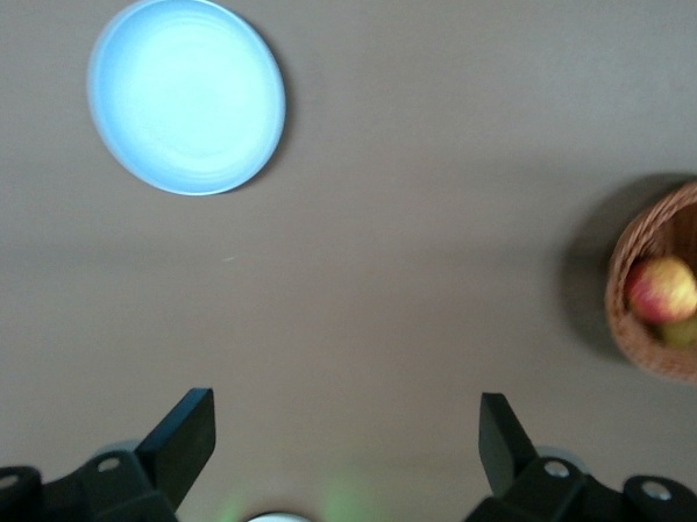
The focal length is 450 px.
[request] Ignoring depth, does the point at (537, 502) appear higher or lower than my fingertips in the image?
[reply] Lower.
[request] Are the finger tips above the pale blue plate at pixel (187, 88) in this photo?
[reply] No.
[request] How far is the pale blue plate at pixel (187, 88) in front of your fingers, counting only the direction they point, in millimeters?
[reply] Approx. 336 millimeters.
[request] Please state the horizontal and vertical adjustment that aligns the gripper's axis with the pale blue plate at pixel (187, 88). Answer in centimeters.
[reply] 19.2 centimeters left, then 20.4 centimeters up.
